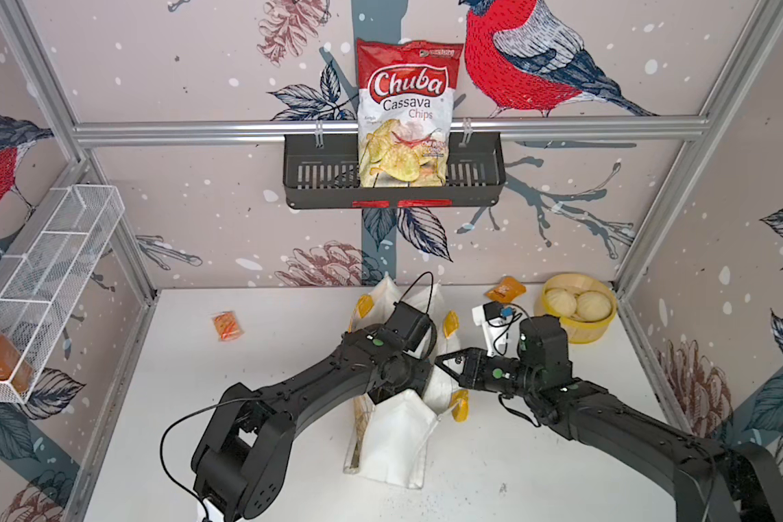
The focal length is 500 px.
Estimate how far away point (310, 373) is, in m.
0.621
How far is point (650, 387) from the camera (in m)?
1.059
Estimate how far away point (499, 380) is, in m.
0.772
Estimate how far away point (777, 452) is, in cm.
82.4
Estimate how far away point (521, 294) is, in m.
1.208
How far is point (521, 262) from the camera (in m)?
1.235
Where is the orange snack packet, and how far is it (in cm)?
(227, 326), 113.7 cm
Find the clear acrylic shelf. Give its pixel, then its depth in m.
(71, 226), 0.910 m
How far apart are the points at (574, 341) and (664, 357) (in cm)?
21.2
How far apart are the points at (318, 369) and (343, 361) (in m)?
0.039
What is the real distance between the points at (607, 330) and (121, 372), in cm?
111.3
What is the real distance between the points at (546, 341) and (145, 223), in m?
0.901
